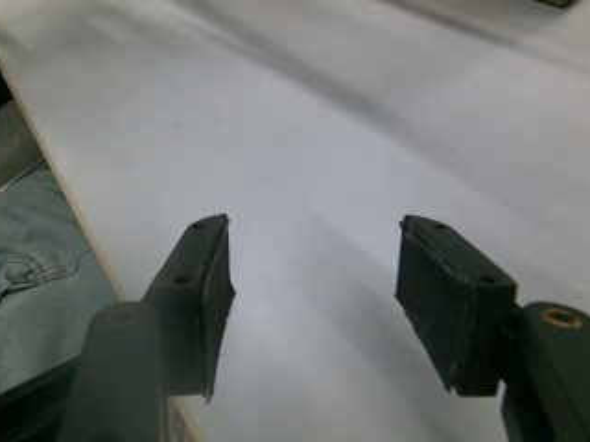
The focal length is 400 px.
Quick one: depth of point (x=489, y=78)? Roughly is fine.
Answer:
About 17 cm
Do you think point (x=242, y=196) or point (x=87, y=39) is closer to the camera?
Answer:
Point (x=242, y=196)
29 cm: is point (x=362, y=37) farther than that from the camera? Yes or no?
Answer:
No
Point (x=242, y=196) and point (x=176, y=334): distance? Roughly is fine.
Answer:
About 10 cm
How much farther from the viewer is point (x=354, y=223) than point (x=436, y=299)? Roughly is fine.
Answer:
About 7 cm
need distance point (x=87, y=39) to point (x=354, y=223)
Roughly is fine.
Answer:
About 24 cm
